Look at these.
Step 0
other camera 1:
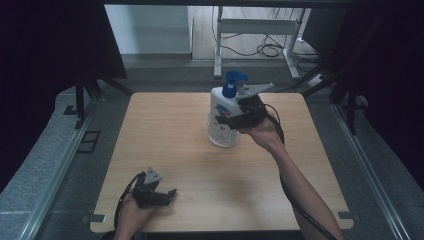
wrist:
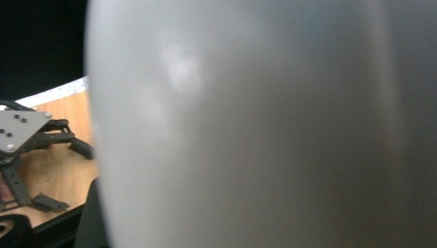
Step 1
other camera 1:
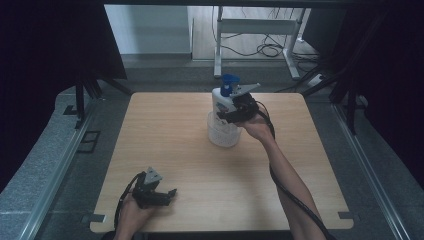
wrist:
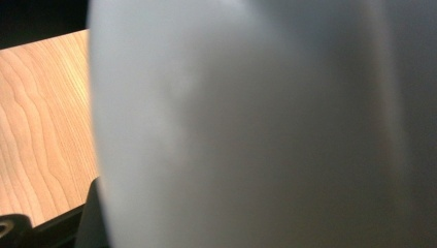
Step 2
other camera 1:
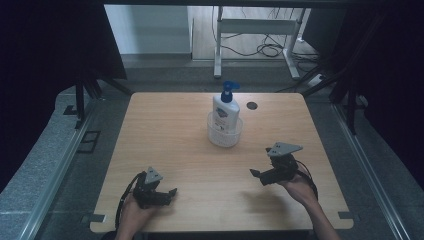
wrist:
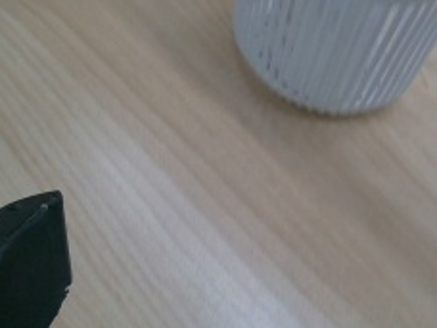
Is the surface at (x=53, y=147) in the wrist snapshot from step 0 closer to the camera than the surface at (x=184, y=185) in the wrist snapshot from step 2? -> No.
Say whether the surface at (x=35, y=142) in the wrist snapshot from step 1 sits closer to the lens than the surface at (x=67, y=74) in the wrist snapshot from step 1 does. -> Yes.
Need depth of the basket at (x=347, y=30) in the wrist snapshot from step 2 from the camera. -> 18.9 cm.
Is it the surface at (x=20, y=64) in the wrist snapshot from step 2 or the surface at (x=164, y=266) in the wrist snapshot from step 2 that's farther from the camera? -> The surface at (x=20, y=64) in the wrist snapshot from step 2.
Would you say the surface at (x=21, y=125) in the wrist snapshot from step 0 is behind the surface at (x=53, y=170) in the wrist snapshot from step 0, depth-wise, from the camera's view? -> No.
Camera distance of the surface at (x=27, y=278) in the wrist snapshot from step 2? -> 7.2 cm.
